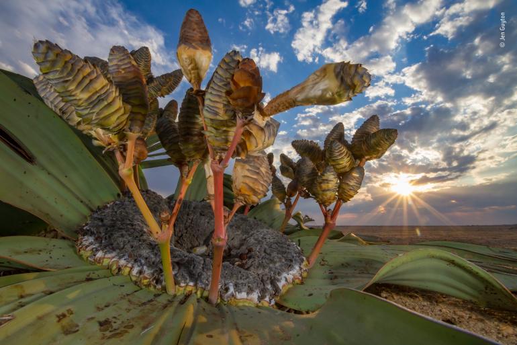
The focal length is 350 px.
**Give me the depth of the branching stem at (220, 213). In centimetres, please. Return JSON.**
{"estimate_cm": 25.5}

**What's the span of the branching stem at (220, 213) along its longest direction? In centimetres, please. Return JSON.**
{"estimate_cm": 13.8}

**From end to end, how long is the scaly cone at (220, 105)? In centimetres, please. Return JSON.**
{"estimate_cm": 6.9}

